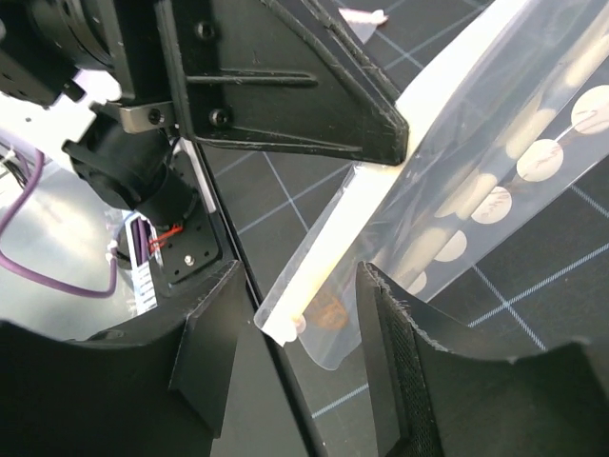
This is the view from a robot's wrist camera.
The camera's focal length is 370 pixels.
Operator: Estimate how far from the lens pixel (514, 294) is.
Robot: 289 millimeters
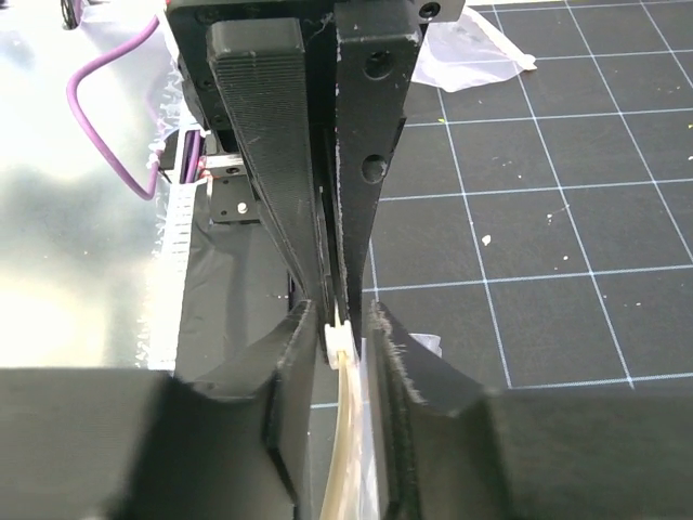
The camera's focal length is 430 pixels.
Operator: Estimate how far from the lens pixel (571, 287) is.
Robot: 410 millimeters
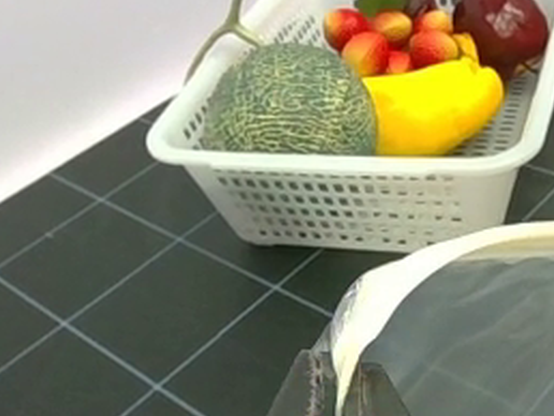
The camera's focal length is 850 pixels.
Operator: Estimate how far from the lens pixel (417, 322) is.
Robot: 159 millimeters
